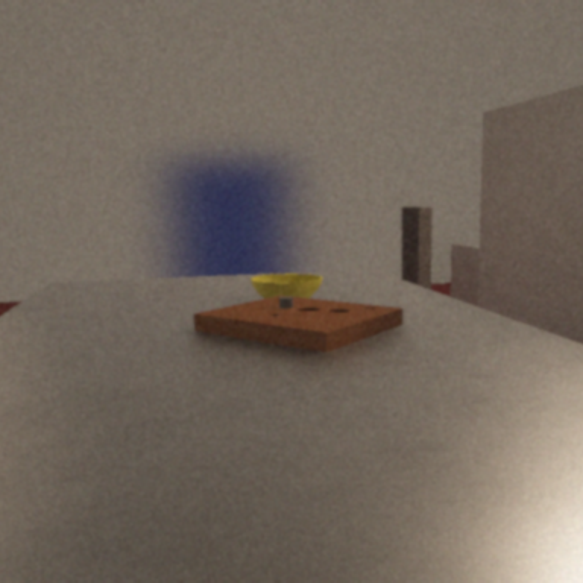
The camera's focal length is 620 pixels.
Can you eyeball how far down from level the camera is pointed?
Roughly 9 deg
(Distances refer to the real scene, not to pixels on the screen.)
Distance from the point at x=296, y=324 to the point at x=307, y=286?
Roughly 22 cm
